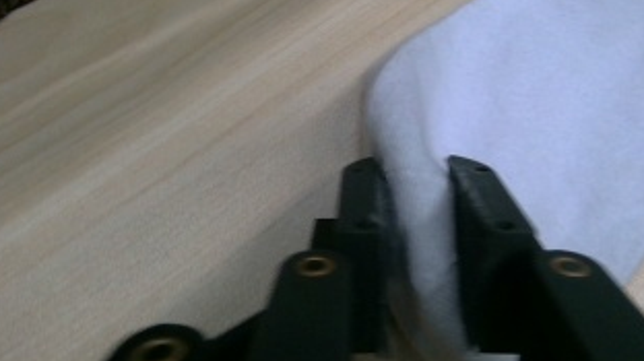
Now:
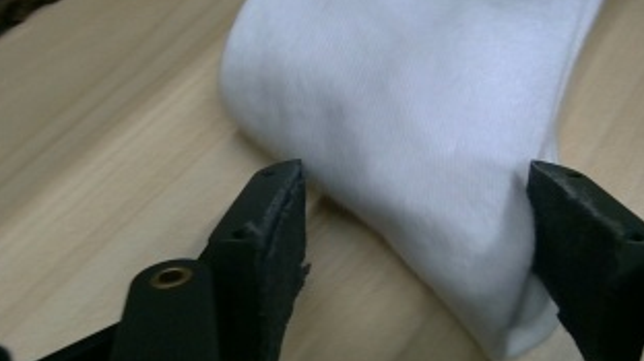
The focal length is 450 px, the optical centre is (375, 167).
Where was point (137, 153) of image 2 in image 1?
out of view
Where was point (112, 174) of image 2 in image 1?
out of view
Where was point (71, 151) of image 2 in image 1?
out of view
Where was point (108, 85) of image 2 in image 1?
out of view
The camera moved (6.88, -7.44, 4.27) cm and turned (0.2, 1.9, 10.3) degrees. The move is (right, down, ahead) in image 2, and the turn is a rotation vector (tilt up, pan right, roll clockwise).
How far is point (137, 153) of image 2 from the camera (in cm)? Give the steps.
In image 1: out of view, so can't triangulate
Estimated depth ≈ 11.7 cm
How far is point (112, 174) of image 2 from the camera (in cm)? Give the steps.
In image 1: out of view, so can't triangulate
Estimated depth ≈ 11.4 cm
